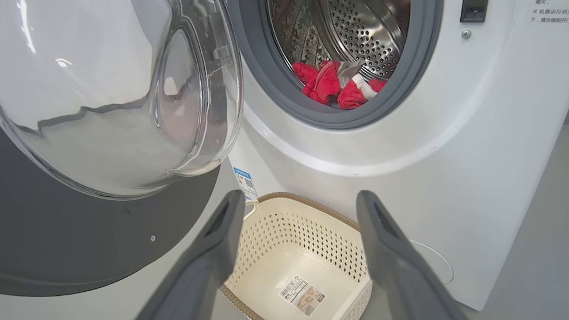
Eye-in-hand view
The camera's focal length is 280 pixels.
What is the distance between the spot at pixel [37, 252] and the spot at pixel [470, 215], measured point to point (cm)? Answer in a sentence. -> The real-world distance between the spot at pixel [37, 252] and the spot at pixel [470, 215] is approximately 43.0 cm.
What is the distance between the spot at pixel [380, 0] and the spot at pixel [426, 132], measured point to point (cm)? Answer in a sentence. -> The real-world distance between the spot at pixel [380, 0] and the spot at pixel [426, 132] is approximately 36.7 cm.
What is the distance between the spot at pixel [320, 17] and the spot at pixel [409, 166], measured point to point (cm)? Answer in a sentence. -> The real-world distance between the spot at pixel [320, 17] and the spot at pixel [409, 166] is approximately 41.4 cm.
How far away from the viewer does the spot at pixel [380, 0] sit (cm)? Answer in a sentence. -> The camera sees the spot at pixel [380, 0] at a depth of 55.0 cm.
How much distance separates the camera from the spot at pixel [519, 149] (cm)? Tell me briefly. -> The spot at pixel [519, 149] sits 26.0 cm from the camera.
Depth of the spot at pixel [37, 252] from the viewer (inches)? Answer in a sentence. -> Along the camera's viewing axis, the spot at pixel [37, 252] is 8.1 in out.
